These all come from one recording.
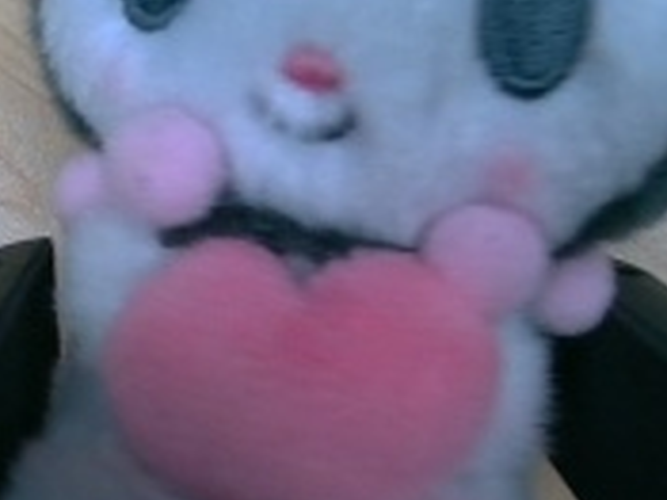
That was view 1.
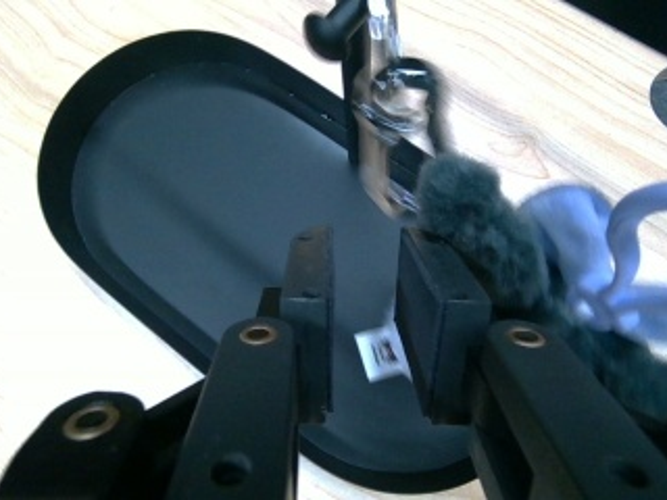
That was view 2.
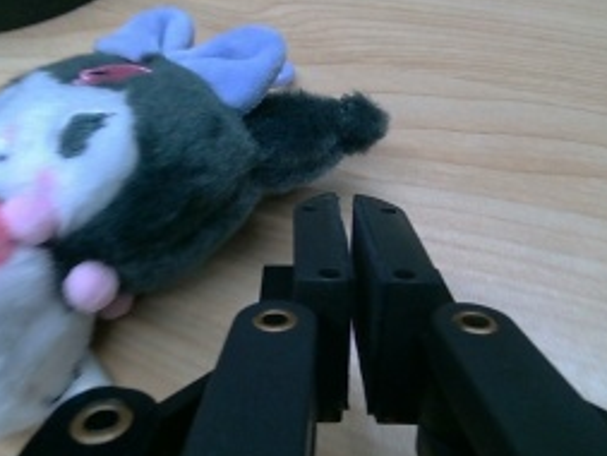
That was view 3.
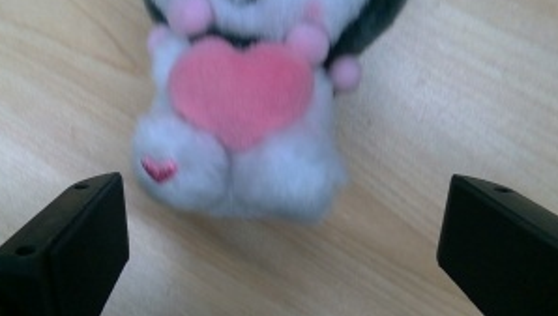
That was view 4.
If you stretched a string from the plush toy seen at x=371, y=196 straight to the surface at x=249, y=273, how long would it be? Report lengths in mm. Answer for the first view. Estimated: 13 mm.
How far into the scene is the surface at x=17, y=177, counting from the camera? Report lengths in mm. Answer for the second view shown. About 276 mm.
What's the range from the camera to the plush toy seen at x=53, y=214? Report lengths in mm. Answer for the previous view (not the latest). Maybe 103 mm.
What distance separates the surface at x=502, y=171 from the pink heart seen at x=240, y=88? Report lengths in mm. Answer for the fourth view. 107 mm
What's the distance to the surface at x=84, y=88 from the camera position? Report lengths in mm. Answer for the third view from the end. Its depth is about 256 mm.
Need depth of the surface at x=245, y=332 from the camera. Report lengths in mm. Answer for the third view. Somewhere near 68 mm.
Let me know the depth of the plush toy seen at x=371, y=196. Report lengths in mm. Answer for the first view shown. The depth is 68 mm.
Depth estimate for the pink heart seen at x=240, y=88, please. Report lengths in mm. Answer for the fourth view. The depth is 86 mm.
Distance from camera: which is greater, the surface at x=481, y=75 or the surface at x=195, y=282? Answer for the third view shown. That would be the surface at x=481, y=75.
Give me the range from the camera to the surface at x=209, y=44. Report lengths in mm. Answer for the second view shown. Depth: 262 mm.
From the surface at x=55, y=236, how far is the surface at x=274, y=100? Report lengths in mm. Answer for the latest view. ~50 mm
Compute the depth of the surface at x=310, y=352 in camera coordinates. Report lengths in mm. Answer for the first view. About 63 mm from the camera.
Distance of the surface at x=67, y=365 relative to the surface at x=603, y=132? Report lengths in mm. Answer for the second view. Close to 332 mm.
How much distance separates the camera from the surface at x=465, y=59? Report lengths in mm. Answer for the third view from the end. That's 278 mm.
